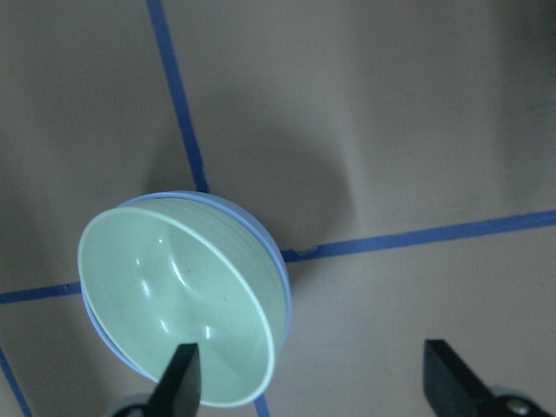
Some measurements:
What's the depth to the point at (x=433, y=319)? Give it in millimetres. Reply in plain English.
The z-distance from the camera to the point at (x=433, y=319) is 275 millimetres.
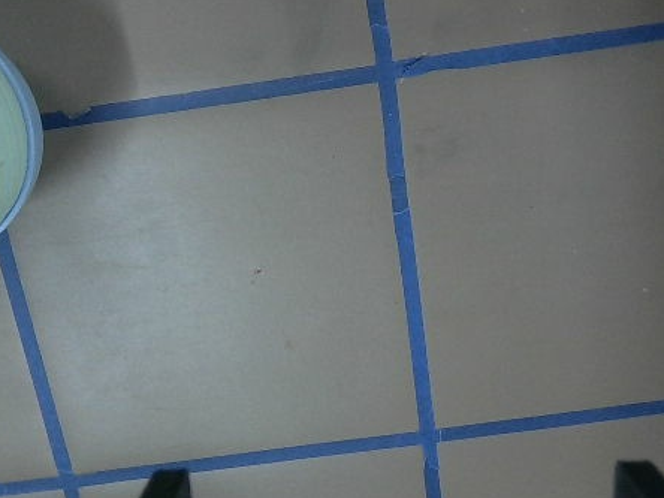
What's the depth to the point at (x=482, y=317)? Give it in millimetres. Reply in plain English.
The z-distance from the camera to the point at (x=482, y=317) is 438 millimetres.
